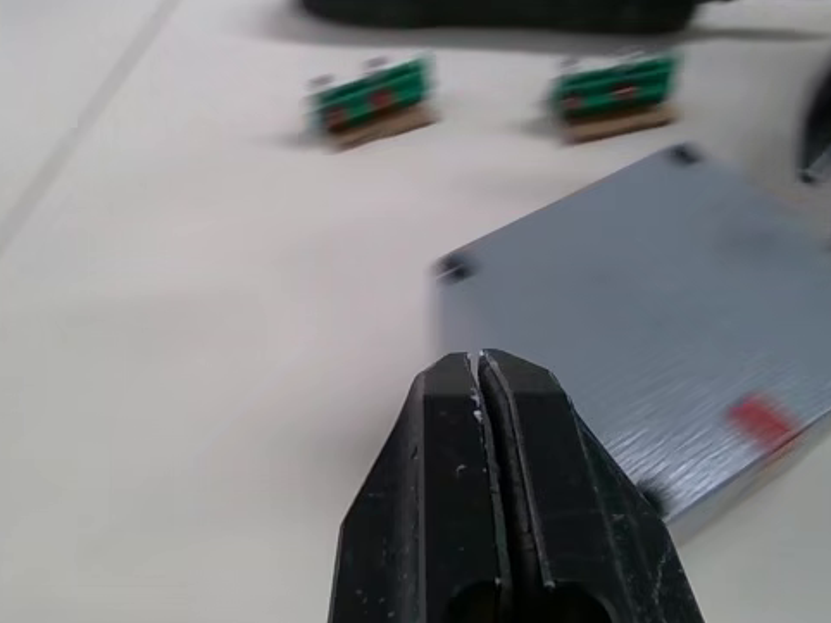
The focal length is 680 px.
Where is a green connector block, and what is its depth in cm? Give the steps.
Location: (606, 92)
Edge pixels: (609, 68), (618, 113)
Size in the image = sqrt((618 - 609)^2 + (113 - 68)^2) = 46 px
Real size: about 1.7 cm
Distance from the camera = focal length * real size / size in the image = 680 * 1.7 / 46 = 25.1 cm
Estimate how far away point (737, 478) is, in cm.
12.7
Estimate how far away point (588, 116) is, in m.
0.26
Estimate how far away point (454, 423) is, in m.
0.07
